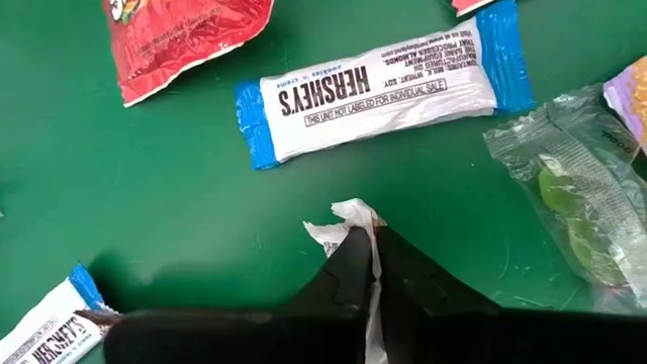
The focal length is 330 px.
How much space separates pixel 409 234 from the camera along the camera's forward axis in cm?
11.7

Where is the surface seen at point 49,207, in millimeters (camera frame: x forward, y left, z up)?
(144, 123, -10)

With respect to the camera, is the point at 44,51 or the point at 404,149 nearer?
the point at 404,149

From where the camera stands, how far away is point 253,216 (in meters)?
0.127

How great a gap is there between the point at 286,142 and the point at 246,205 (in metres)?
0.032

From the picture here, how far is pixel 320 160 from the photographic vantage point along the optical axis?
12.0 cm

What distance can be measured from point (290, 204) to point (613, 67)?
0.374 feet

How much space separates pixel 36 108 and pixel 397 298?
6.58 inches

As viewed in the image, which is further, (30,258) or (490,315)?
(30,258)

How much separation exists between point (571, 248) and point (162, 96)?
155mm

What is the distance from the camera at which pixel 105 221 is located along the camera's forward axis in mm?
139

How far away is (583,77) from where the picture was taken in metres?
0.102

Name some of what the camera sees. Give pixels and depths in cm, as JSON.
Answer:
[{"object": "pale green sweet", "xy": [577, 192], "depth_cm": 9.5}, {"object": "blue-white bar", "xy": [384, 86], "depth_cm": 10.1}, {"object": "red wrapper", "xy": [182, 35], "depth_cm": 10.8}]

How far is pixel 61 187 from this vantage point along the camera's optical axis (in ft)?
0.465

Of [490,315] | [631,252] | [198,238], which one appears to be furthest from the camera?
[198,238]

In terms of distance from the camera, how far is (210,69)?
0.407 feet

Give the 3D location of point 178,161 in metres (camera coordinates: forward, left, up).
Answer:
(0.130, 0.059, 0.010)

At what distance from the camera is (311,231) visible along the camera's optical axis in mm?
122
